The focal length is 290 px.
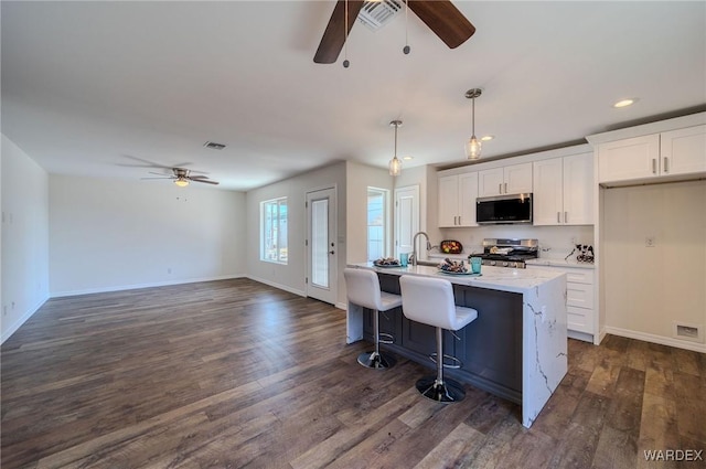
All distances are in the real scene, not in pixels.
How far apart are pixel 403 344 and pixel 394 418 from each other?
1.05 metres

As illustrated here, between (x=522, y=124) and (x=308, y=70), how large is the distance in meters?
2.46

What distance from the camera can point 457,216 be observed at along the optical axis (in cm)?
497

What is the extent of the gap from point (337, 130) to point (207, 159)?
8.40 ft

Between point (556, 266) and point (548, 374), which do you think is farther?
point (556, 266)

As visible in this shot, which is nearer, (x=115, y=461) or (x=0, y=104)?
(x=115, y=461)

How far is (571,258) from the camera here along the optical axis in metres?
3.99

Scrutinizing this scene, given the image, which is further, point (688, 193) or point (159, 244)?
point (159, 244)

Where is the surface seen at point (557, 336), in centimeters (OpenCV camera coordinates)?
(172, 85, 240)

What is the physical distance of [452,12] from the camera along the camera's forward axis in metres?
1.29

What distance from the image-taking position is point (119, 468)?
1.63 m

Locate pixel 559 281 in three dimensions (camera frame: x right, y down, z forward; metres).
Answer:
(1.74, 0.40, 2.40)

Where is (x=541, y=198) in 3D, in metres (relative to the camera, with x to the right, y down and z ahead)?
(2.67, -0.52, 4.05)

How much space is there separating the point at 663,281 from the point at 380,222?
391 centimetres

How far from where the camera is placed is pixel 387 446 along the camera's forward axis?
179 centimetres

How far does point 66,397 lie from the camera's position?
233 centimetres

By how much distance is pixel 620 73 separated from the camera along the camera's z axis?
2.18 meters

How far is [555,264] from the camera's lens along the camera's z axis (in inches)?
143

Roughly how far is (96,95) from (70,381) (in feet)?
8.43

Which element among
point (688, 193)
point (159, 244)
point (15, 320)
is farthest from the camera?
point (159, 244)

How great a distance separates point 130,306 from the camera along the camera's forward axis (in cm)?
516

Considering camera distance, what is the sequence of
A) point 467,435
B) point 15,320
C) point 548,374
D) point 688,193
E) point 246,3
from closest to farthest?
point 246,3 → point 467,435 → point 548,374 → point 688,193 → point 15,320

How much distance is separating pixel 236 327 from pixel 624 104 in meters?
5.09
